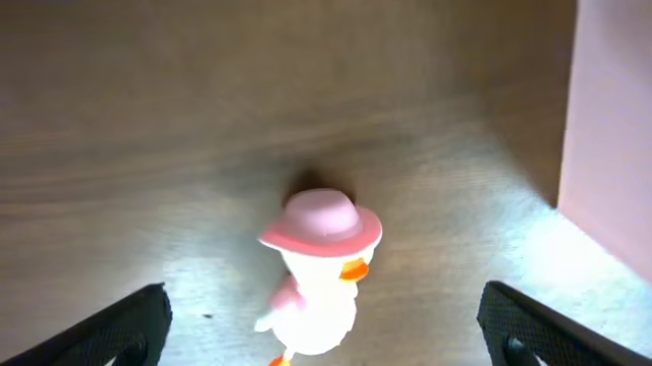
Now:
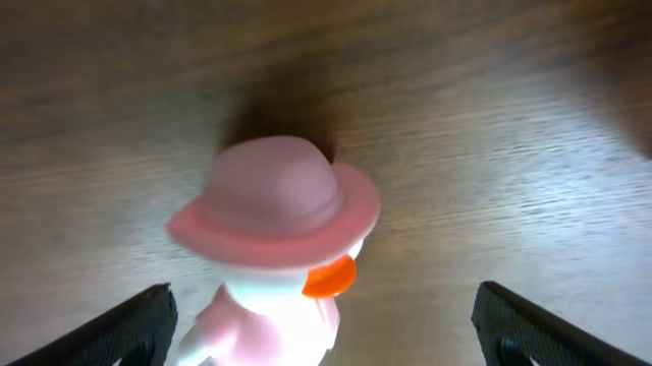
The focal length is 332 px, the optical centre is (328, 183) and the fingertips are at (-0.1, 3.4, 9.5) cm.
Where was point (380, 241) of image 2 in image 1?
[384, 258]
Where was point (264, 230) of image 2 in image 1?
[319, 241]
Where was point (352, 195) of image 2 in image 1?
[367, 223]
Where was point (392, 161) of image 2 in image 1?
[391, 205]
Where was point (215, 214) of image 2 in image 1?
[288, 229]
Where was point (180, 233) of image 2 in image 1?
[269, 238]
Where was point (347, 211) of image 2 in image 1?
[364, 233]
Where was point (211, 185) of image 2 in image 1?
[286, 217]
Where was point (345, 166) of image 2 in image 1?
[363, 207]
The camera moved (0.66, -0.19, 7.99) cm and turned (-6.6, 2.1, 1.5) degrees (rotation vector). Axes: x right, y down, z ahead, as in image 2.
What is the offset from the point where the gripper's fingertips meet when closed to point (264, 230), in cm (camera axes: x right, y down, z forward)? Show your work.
Match in image 1: (319, 241)
Lens distortion: small
Without the rotation = (319, 241) rotated by (6.6, -2.1, -1.5) degrees = (308, 203)
Disparity in x = 308 - 264 = 44 px
Pixels from centre = 308 - 328 = -20 px
Depth = (focal length * move right - pixels from centre * move ahead) / disparity = (332 * 0.66 - (-20) * 7.99) / 44 = (219.12 - (-159.8)) / 44 = 378.92 / 44 = 8.6 cm
Right of the camera = (x - centre x) * depth / focal length = (264 - 328) * 8.6 / 332 = -1.7 cm
Down from the camera = (y - centre y) * depth / focal length = (230 - 183) * 8.6 / 332 = 1.2 cm
From the fingertips = (right, down, depth) - fingertips = (-1.7, 1.2, 8.6) - (-0.1, 3.4, 9.5) = (-1.6, -2.2, -0.9) cm
If I closed now, would that point be between the fingertips? no
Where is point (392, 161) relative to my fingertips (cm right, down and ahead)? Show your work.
Match in image 1: (391, 205)
Lens distortion: small
Without the rotation = (391, 205) rotated by (6.6, -2.1, -1.5) degrees = (378, 165)
Disparity in x = 378 - 392 = -14 px
Pixels from centre = 378 - 328 = 50 px
Depth = (focal length * move right - pixels from centre * move ahead) / disparity = (332 * 0.66 - 50 * 7.99) / (-14) = (219.12 - 399.5) / (-14) = -180.38 / (-14) = 12.9 cm
Right of the camera = (x - centre x) * depth / focal length = (392 - 328) * 12.9 / 332 = 2.5 cm
Down from the camera = (y - centre y) * depth / focal length = (161 - 183) * 12.9 / 332 = -0.9 cm
From the fingertips = (right, down, depth) - fingertips = (2.5, -0.9, 12.9) - (-0.1, 3.4, 9.5) = (2.6, -4.3, 3.4) cm
If I closed now, would that point be between the fingertips? no
